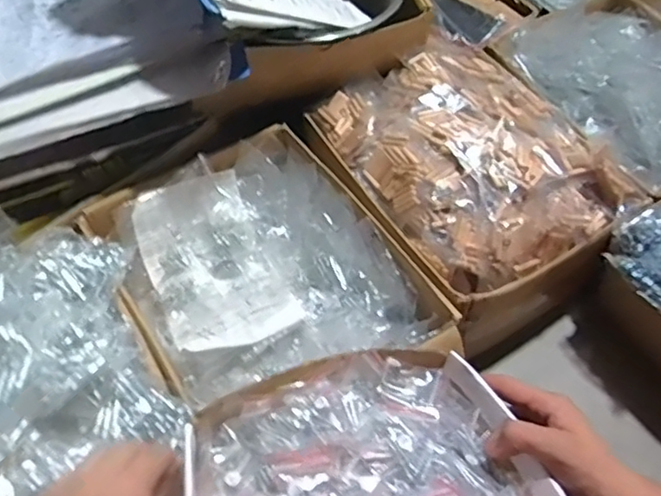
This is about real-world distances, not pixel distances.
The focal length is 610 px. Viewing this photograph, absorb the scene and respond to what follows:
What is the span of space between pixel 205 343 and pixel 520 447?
0.301 m

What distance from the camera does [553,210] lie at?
0.616 m

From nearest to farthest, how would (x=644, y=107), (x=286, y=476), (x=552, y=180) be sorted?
(x=286, y=476) < (x=552, y=180) < (x=644, y=107)

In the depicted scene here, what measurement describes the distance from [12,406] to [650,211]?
0.592 m

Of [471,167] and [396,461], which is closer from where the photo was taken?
[396,461]

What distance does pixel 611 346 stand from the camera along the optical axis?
2.184 feet

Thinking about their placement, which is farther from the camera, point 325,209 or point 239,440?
point 325,209

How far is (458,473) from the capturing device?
17.69 inches

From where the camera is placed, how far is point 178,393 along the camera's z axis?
20.83 inches

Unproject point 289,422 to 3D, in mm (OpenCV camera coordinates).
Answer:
(-31, 132, 466)

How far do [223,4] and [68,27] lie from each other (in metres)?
0.209

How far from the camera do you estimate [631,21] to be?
80.3cm

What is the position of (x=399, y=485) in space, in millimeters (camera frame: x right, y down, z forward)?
(50, 169, 437)

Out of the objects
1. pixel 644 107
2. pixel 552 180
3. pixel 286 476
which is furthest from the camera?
pixel 644 107

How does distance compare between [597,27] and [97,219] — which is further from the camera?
[597,27]

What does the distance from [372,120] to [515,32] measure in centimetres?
24.2

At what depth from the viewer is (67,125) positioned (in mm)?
594

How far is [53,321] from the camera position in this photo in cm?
50.2

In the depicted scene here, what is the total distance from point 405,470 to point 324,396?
0.081m

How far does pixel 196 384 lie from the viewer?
0.576 meters

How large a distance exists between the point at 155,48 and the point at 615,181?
0.481 m

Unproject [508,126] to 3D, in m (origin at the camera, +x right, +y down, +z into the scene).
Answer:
(0.188, -0.129, 0.643)

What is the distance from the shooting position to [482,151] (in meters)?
0.617
